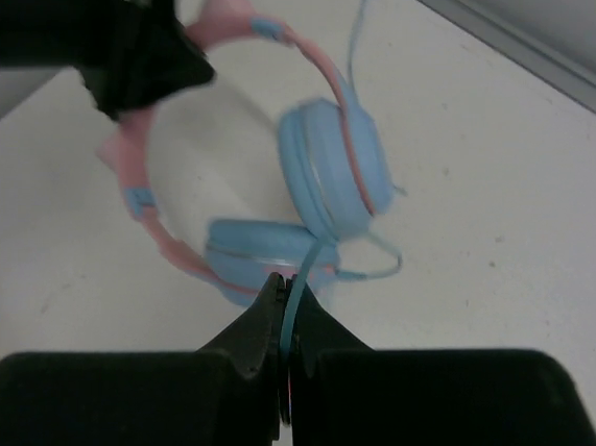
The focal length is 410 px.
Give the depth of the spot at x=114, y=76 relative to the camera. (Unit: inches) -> 8.8in.
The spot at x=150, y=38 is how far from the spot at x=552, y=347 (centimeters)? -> 41.5cm.
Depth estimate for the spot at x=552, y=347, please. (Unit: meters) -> 0.380m.
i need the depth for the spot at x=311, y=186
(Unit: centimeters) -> 22.9cm.
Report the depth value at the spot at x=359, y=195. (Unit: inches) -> 9.3in.
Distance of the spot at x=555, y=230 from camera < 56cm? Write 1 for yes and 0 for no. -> 1
